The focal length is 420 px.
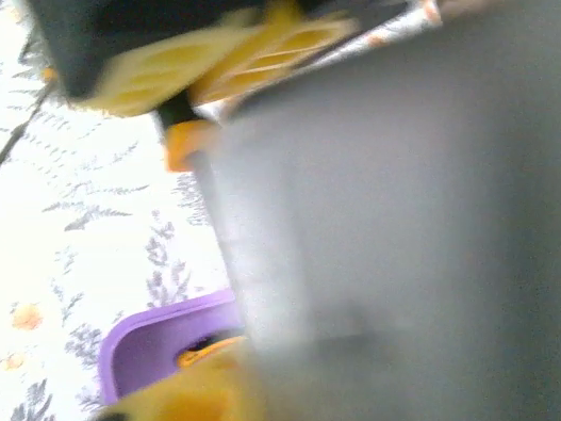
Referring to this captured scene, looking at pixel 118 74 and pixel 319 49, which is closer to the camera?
pixel 118 74

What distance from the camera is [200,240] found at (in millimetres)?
342

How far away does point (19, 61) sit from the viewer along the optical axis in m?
0.31

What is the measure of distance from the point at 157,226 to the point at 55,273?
0.08 metres

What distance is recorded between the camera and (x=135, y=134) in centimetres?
34.0

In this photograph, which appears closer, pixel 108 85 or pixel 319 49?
pixel 108 85

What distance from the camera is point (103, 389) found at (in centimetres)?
21.9

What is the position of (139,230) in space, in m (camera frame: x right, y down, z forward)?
(-0.107, 0.015, 0.321)

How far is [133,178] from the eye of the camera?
33.0cm

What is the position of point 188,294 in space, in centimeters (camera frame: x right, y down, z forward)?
(-7.0, 6.5, 32.5)

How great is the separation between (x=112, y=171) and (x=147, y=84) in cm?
27.4

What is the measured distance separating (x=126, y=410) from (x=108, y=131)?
30.4cm

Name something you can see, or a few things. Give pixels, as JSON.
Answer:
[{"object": "grey sheet", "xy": [434, 212]}]

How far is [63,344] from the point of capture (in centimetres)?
27.8

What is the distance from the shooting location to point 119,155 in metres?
0.33

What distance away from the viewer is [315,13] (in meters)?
0.06

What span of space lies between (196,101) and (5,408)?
10.24 inches
